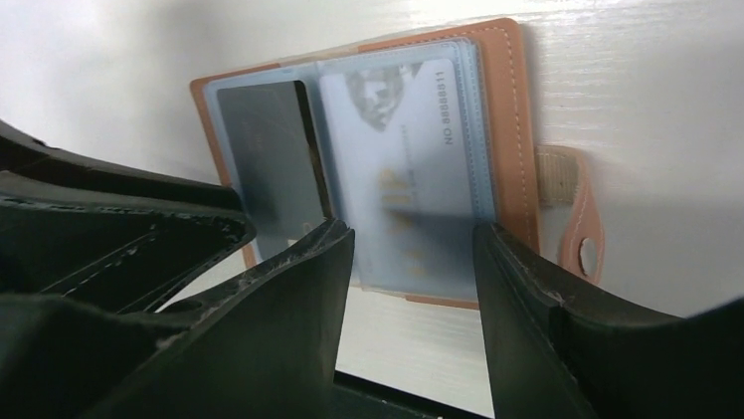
**To slide the card holder near (525, 177) to the nearest side edge of the photo, which way should it move, right or left?
A) right B) left**
A

**With x increasing rightward, is the step dx from the image centre to the card holder near (525, 177) positive?
A) yes B) no**
A

**If the image gets a direction arrow showing which way the dark grey card near (265, 110) must move to reach the gripper, does it point left or right?
A) right B) left**
A

